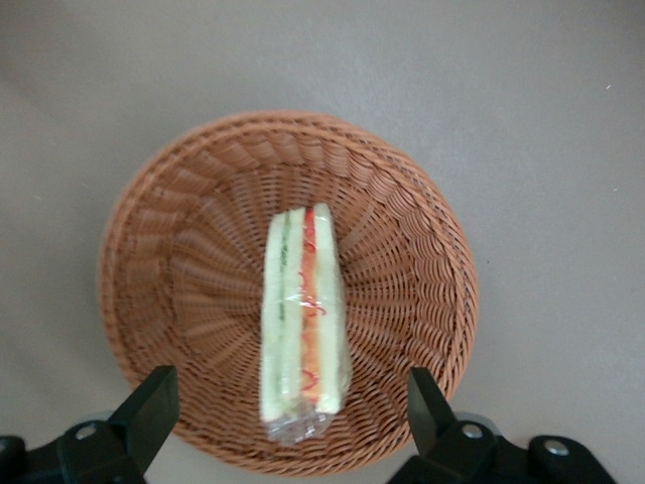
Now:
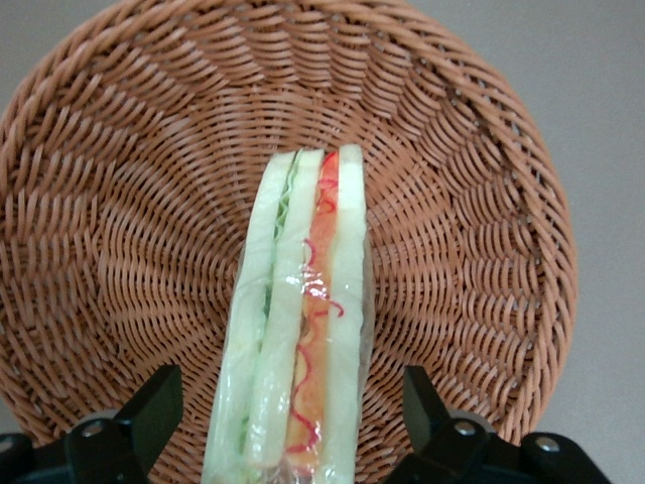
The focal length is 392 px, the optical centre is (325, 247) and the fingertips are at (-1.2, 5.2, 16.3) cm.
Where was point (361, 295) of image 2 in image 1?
[334, 302]
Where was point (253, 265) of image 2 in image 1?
[271, 292]
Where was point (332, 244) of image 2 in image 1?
[314, 273]
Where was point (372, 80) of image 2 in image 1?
[328, 159]
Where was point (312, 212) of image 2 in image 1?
[301, 254]
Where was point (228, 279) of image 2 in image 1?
[258, 297]
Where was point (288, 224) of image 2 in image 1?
[288, 263]
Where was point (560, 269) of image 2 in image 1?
[463, 264]
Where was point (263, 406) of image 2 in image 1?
[286, 369]
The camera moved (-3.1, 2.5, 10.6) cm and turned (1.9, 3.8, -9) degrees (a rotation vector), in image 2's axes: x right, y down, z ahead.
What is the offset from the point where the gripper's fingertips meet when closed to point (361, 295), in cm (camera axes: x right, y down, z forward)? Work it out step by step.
In image 1: (334, 302)
Lens distortion: small
Corrected for the turn = (334, 302) rotated by (-1.9, -3.8, 9) degrees = (298, 314)
Parallax in x = 298 − 361 = -63 px
Pixels from centre = 298 − 325 = -27 px
Depth = (focal length × move right − pixels from centre × move ahead) ÷ parallax = (392 × (-3.1) − (-27) × 10.6) ÷ (-63) = (-1215.2 − (-286.2)) ÷ (-63) = -929 ÷ (-63) = 14.7 cm
Right of the camera = (x − centre x) × depth ÷ focal length = (361 − 325) × 14.7 ÷ 392 = 1.3 cm
Down from the camera = (y − centre y) × depth ÷ focal length = (295 − 247) × 14.7 ÷ 392 = 1.8 cm
Offset = (right, down, depth) − fingertips = (1.3, 1.8, 14.7) − (-1.2, 5.2, 16.3) = (2.5, -3.4, -1.6) cm
Between the fingers? no
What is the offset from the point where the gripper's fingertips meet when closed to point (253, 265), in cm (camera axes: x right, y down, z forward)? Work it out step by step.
In image 1: (271, 292)
Lens distortion: small
Corrected for the turn = (271, 292) rotated by (-1.9, -3.8, 9) degrees = (237, 295)
Parallax in y = 295 − 265 = 30 px
Pixels from centre = 295 − 247 = 48 px
Depth = (focal length × move down − pixels from centre × move ahead) ÷ parallax = (392 × 2.5 − 48 × 10.6) ÷ 30 = (980 − 508.8) ÷ 30 = 471.2 ÷ 30 = 15.7 cm
Right of the camera = (x − centre x) × depth ÷ focal length = (253 − 325) × 15.7 ÷ 392 = -2.9 cm
Down from the camera = (y − centre y) × depth ÷ focal length = (265 − 247) × 15.7 ÷ 392 = 0.7 cm
Offset = (right, down, depth) − fingertips = (-2.9, 0.7, 15.7) − (-1.2, 5.2, 16.3) = (-1.7, -4.5, -0.6) cm
Between the fingers? no
